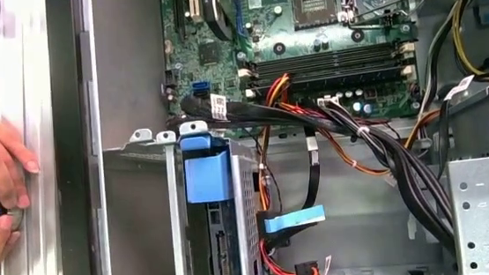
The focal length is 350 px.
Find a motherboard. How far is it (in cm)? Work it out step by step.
Position in the image: (321, 18)
Edges: (164, 34), (416, 34)
Size in the image = 416 - 164 = 252 px
Actual size ≈ 24.8 cm
Distance from the camera = focal length * actual size / size in the image = 350 * 24.8 / 252 = 34.4 cm
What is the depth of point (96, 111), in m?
0.207
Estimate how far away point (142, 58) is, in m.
0.321
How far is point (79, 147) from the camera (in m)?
0.202
